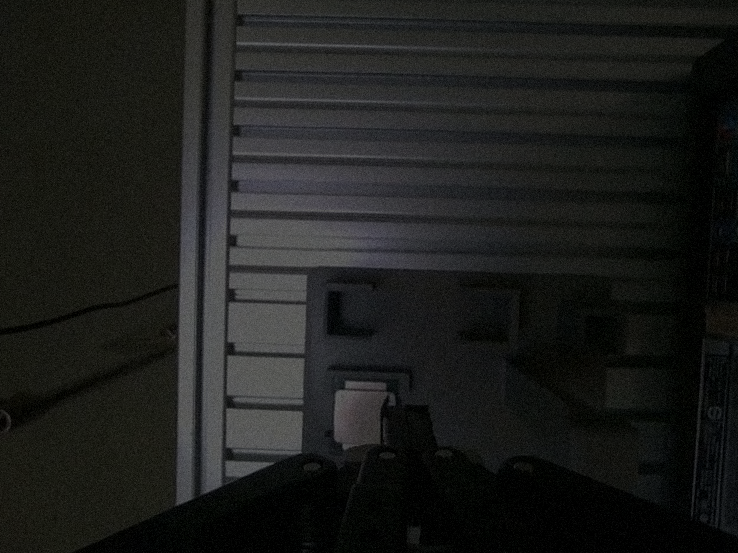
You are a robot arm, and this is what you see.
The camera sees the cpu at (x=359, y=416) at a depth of 13 in.
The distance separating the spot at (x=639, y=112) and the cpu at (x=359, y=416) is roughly 12 in.
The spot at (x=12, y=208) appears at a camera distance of 46 in.
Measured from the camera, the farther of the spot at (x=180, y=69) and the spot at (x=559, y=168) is the spot at (x=180, y=69).
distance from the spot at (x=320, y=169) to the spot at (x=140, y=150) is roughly 40 in
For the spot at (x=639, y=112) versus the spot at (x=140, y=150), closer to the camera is the spot at (x=639, y=112).
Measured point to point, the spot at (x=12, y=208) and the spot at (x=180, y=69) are 22 in apart.
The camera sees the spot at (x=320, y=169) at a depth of 13 in.
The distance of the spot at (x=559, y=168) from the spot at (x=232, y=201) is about 9 in.
